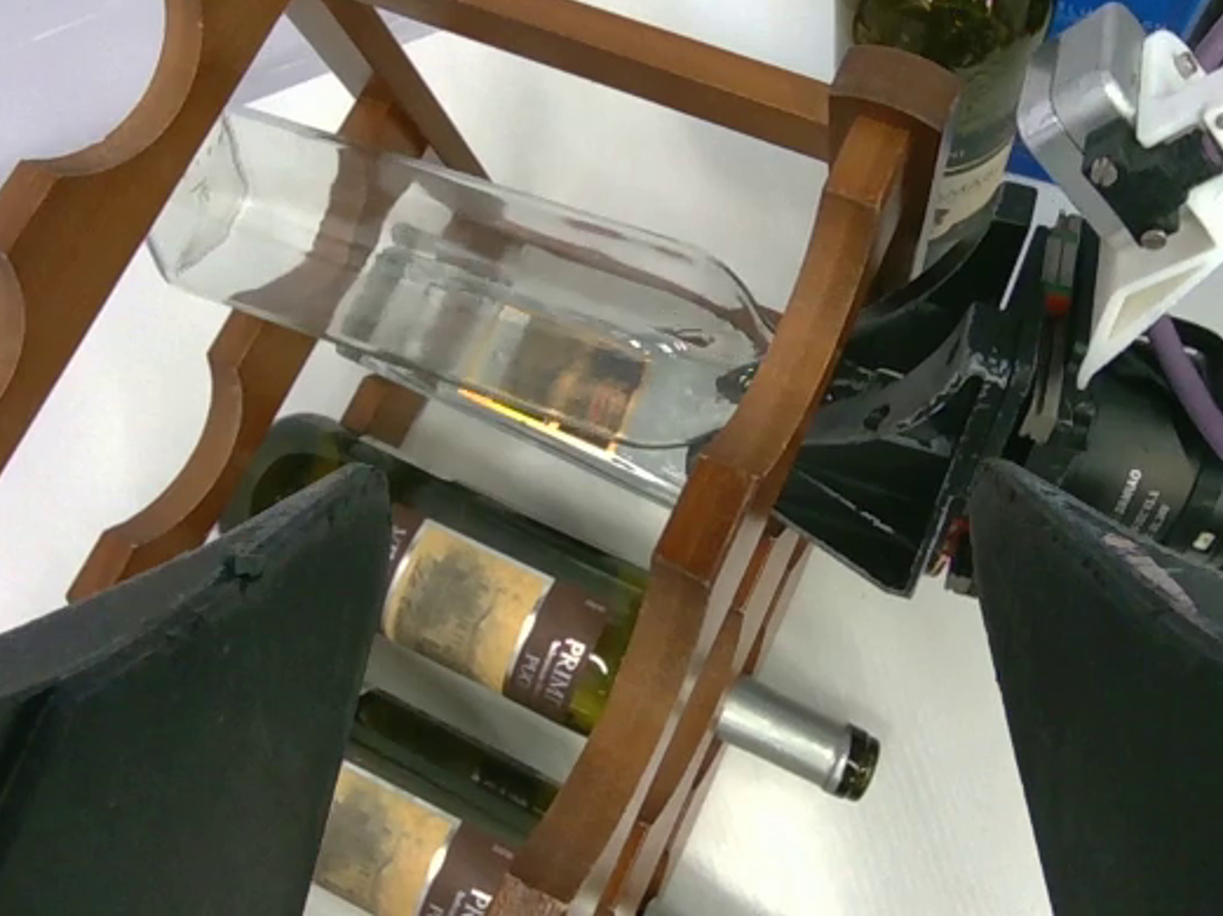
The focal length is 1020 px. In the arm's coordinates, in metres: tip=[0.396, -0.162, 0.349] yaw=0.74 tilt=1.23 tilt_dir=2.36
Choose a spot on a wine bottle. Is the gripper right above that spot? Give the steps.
Wine bottle: pixel (435, 811)
Going straight down, the gripper lands at: (793, 641)
Gap right in the picture ~ -0.136 m
Gap up in the picture ~ -0.066 m
Picture right, in the arm's axes = (cos(yaw), sin(yaw)) = (cos(0.74), sin(0.74)) = (0.738, 0.674)
Picture up, in the arm's axes = (-sin(yaw), cos(yaw)) = (-0.674, 0.738)
Move = gap right * picture right + gap up * picture up = -0.136 * (0.738, 0.674) + (-0.066) * (-0.674, 0.738) = (-0.056, -0.140) m
Target = tip + move = (0.396, -0.162) + (-0.056, -0.140) = (0.340, -0.302) m
Length of the move = sqrt((-0.056)**2 + (-0.140)**2) = 0.151 m
Lined up (within 0.02 m)? 0.151 >= 0.02, so no
